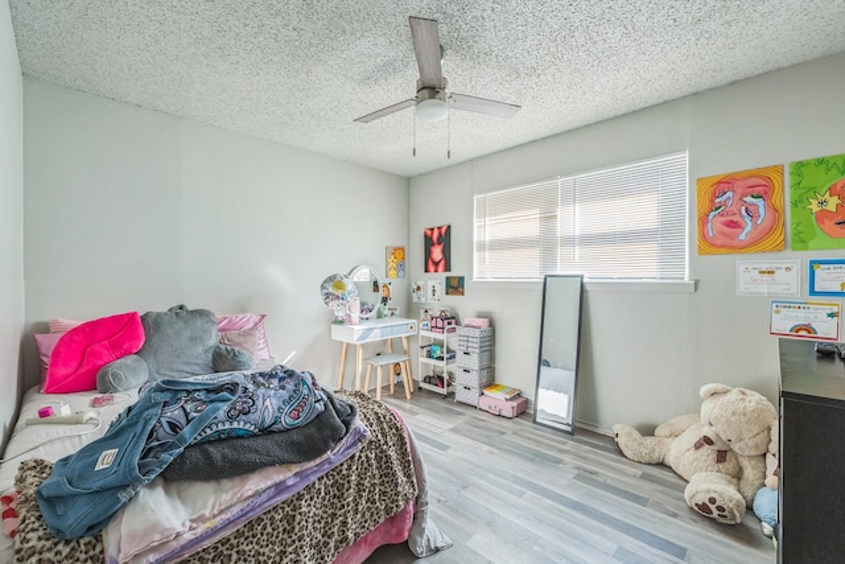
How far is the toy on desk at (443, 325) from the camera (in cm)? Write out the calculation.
Endpoints: (430, 323), (456, 325)
Real span ≈ 27.4 cm
Span in the image = √((456 - 430)² + (325 - 323)²) = 26 px
Focal length ≈ 360 px
Distance = focal length × real span / span in the image = 360 × 27.4 / 26 = 379.4 cm
